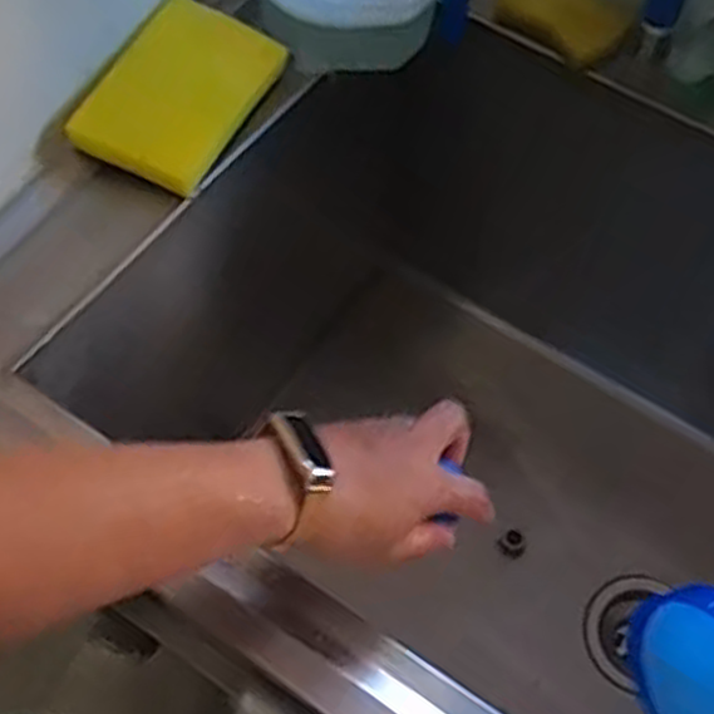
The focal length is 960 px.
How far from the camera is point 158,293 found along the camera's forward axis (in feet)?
2.314

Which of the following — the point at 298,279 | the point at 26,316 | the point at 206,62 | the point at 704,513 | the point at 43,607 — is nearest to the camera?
the point at 43,607

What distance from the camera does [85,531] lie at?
38.4 centimetres

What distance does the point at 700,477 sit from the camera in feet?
2.707

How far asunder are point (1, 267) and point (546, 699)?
60.2 centimetres

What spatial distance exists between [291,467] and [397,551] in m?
0.086

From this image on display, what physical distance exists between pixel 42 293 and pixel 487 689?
56.4cm

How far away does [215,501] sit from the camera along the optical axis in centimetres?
43.7

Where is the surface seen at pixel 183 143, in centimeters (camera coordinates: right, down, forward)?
(-12.2, -15.1, 68.2)

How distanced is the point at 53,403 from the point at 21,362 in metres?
0.050

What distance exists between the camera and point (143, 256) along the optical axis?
67.2 centimetres

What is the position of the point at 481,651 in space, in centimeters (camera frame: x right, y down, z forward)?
(12.2, 29.0, 93.1)

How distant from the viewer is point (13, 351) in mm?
616

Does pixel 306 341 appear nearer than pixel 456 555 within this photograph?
No

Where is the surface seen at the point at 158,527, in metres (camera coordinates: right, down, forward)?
(-0.086, 0.074, 0.414)

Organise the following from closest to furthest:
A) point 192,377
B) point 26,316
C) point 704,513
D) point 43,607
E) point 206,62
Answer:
point 43,607 < point 26,316 < point 206,62 < point 704,513 < point 192,377

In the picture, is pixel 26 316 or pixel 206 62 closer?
pixel 26 316

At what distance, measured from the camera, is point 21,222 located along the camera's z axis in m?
0.673

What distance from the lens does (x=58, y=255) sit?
66.3cm

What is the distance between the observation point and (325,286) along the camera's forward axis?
1064 mm

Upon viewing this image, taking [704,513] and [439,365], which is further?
[439,365]

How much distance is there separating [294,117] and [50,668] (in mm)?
780

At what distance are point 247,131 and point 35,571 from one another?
0.440 m
